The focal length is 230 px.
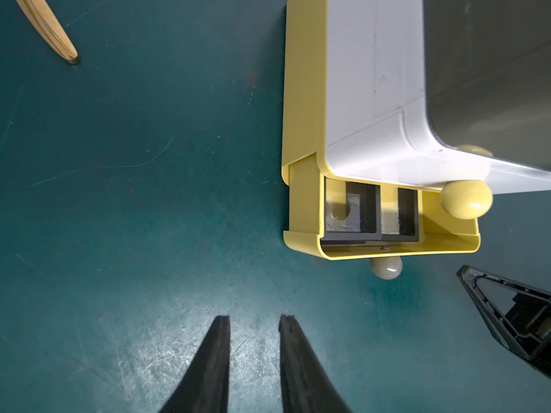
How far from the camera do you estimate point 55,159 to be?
0.157 meters

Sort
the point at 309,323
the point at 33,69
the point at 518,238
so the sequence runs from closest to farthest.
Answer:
the point at 33,69
the point at 309,323
the point at 518,238

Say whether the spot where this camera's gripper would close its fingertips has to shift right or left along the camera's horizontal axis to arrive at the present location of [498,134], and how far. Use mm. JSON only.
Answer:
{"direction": "right", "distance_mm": 94}

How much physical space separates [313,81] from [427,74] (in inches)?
3.87

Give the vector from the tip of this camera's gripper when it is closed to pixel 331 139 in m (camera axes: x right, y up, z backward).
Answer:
(0.045, 0.091, -0.065)

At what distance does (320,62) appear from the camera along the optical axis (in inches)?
7.00

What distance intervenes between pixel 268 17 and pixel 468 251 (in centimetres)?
29.9

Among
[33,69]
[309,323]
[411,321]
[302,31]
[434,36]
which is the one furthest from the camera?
[411,321]

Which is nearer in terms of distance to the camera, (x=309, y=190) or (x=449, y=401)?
(x=309, y=190)

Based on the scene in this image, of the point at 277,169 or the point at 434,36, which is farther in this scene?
the point at 277,169

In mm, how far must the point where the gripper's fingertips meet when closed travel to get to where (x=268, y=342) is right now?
141

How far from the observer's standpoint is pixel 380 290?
0.912ft

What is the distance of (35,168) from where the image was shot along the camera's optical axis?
0.152 meters

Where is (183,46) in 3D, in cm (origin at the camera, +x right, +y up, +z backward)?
(-8.4, 13.5, -19.9)

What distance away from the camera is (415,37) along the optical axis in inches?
4.32

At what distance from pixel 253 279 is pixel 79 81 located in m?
0.208

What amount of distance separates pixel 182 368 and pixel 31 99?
224 millimetres

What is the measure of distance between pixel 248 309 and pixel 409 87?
0.193 metres

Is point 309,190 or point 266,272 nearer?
point 309,190

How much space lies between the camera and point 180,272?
0.188 metres

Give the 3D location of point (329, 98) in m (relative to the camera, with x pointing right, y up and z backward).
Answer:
(0.037, 0.071, -0.166)

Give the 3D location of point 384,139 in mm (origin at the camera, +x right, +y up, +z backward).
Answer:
(56, 33, -126)

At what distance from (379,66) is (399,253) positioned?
15.0 centimetres

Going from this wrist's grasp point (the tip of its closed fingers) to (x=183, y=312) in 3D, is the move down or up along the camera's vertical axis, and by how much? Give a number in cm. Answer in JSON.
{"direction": "down", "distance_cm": 3.4}

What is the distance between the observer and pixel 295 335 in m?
0.081

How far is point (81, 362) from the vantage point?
0.158 meters

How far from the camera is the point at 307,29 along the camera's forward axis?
0.203 m
